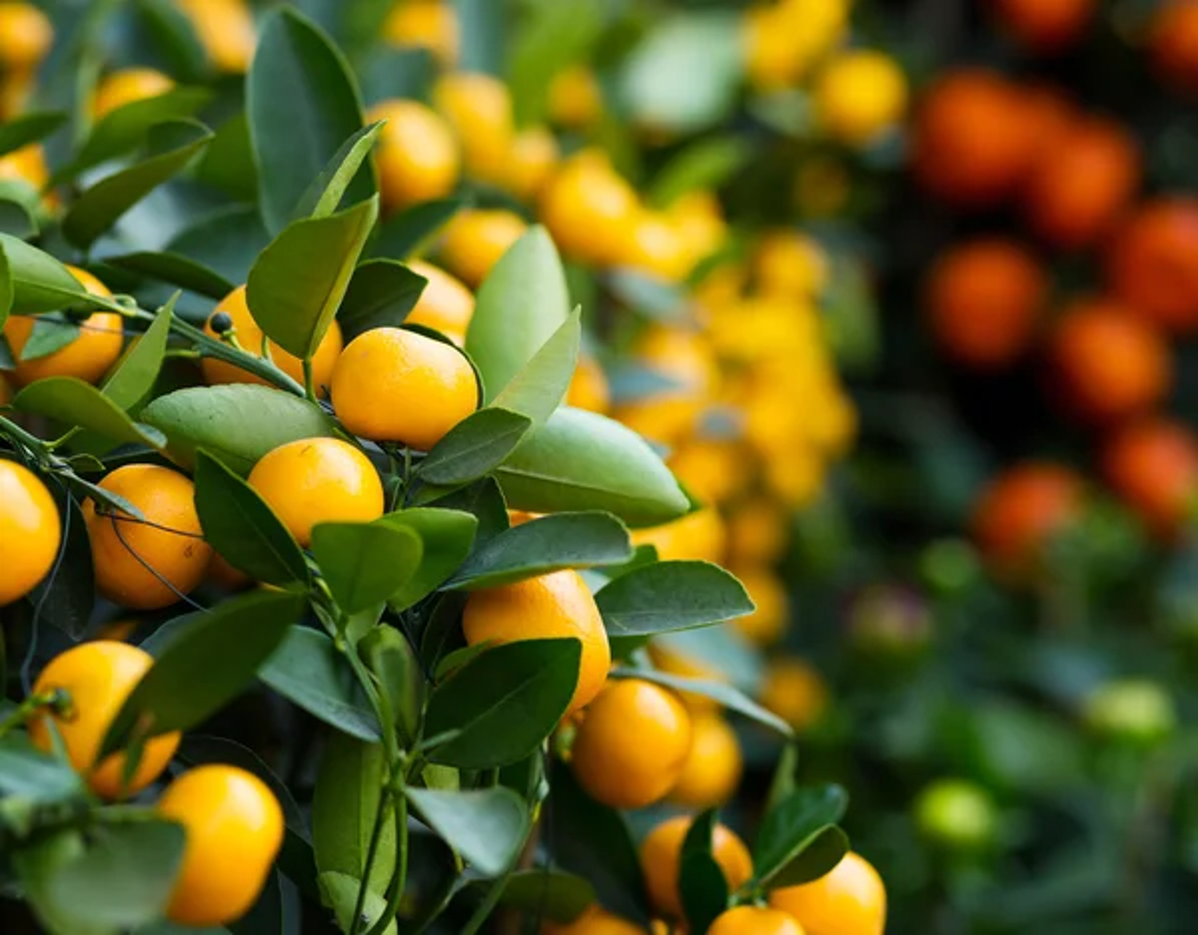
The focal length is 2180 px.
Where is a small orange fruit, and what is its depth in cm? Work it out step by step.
Position in the image: (96, 712)
Endpoints: (76, 646), (124, 794)
Size in pixels = sqrt((124 - 76)^2 + (794 - 646)^2) = 156 px
Actual size: about 3.6 cm
Distance from the camera = focal length * actual size / size in pixels = 2180 * 3.6 / 156 = 50.3 cm
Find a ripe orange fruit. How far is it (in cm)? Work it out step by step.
Position in the image: (222, 842)
Endpoints: (212, 924), (228, 766)
Size in pixels = sqrt((228 - 212)^2 + (924 - 766)^2) = 159 px
Actual size: about 3.6 cm
Distance from the camera = focal length * actual size / size in pixels = 2180 * 3.6 / 159 = 49.4 cm
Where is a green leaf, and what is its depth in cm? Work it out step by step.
Position in the image: (298, 112)
Endpoints: (286, 224), (294, 8)
Size in pixels = sqrt((294 - 286)^2 + (224 - 8)^2) = 216 px
Actual size: about 6.6 cm
Distance from the camera = focal length * actual size / size in pixels = 2180 * 6.6 / 216 = 66.6 cm
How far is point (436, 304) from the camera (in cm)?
64.7
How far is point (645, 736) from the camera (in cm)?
60.2
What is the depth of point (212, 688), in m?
0.498
